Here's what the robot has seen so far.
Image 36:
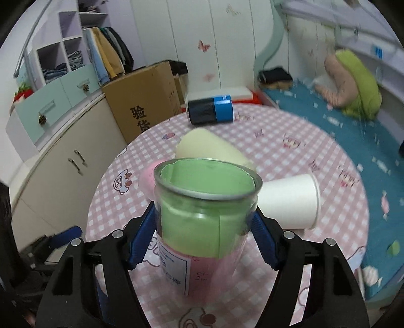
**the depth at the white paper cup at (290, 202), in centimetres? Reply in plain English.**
The range from the camera to the white paper cup at (290, 202) is 13.5 cm.

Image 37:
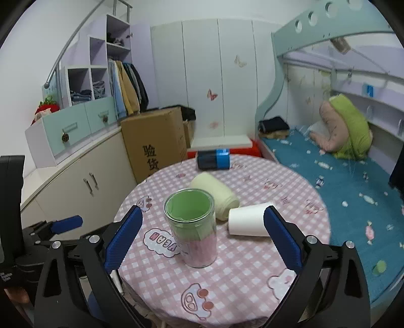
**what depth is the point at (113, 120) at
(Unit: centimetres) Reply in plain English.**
The point at (113, 120) sits 114.7 cm from the camera.

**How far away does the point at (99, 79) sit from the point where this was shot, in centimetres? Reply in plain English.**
In camera coordinates, the point at (99, 79) has a depth of 100.5 cm.

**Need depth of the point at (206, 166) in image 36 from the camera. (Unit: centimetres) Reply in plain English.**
The estimated depth of the point at (206, 166) in image 36 from the camera is 11.9 cm.

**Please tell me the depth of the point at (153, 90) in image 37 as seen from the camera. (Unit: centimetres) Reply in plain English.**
The camera sees the point at (153, 90) in image 37 at a depth of 154.0 cm.

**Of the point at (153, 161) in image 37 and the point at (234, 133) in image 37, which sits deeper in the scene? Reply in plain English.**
Comparing the point at (234, 133) in image 37 and the point at (153, 161) in image 37, the more distant object is the point at (234, 133) in image 37.

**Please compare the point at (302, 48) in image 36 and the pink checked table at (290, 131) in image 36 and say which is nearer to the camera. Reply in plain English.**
Between the point at (302, 48) in image 36 and the pink checked table at (290, 131) in image 36, the one closer to the camera is the pink checked table at (290, 131) in image 36.

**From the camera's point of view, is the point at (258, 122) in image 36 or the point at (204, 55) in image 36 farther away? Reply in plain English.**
Of the point at (204, 55) in image 36 and the point at (258, 122) in image 36, the more distant from the viewpoint is the point at (204, 55) in image 36.

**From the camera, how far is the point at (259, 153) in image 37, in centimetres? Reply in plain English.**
The distance from the camera to the point at (259, 153) in image 37 is 152.9 cm.

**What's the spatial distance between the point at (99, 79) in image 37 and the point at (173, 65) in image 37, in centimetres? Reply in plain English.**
The distance of the point at (99, 79) in image 37 from the point at (173, 65) in image 37 is about 81.5 cm.

